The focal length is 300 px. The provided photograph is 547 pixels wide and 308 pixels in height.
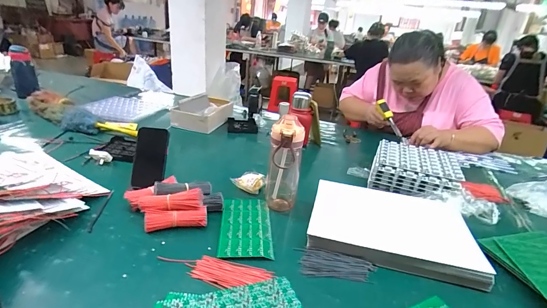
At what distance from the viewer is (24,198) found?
55.4cm

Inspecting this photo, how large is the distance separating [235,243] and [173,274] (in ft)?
0.405

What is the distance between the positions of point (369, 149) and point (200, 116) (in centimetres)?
61.7

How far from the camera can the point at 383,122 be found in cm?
115.4

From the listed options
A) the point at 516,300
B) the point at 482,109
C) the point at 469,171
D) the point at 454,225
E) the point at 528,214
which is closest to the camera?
the point at 516,300

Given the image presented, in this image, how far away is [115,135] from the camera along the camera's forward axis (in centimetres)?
96.9

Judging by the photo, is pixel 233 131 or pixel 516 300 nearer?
pixel 516 300

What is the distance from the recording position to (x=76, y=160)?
2.737 feet

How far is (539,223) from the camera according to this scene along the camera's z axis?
2.418ft

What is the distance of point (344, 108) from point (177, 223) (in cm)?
100.8

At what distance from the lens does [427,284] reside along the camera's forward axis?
1.741 ft

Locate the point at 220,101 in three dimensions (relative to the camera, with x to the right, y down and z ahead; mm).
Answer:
(-224, -221, 1296)

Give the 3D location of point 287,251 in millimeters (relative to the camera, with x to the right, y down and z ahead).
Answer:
(28, 189, 589)

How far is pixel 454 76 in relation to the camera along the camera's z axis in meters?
1.129

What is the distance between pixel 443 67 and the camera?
45.06 inches

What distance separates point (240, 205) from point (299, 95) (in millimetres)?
480

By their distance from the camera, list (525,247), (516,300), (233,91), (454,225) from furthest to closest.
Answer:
(233,91) > (454,225) > (525,247) > (516,300)

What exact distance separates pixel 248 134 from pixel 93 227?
641mm

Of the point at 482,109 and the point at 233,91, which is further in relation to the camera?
the point at 233,91

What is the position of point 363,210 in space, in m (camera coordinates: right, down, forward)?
(0.227, 0.142, 0.766)

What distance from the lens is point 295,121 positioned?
0.650m

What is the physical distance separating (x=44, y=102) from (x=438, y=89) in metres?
1.457

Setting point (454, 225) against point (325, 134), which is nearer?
point (454, 225)
